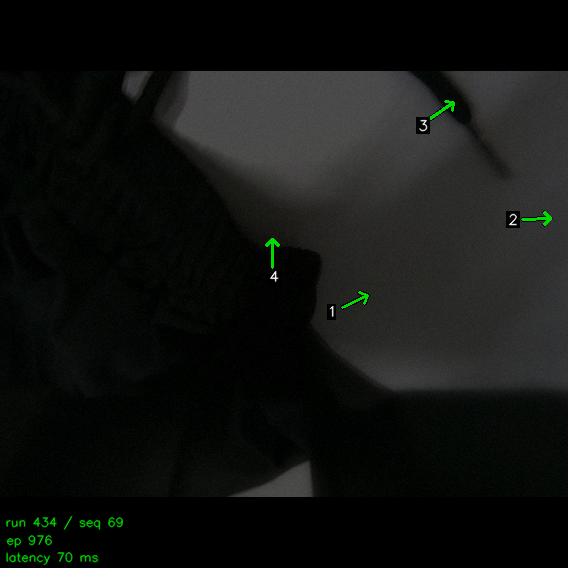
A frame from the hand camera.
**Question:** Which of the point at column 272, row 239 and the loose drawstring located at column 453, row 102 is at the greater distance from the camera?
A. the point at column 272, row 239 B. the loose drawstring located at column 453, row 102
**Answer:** A. the point at column 272, row 239

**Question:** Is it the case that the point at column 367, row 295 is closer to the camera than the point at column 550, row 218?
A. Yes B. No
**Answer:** B. No

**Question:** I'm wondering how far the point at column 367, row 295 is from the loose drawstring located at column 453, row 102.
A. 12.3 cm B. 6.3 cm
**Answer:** B. 6.3 cm

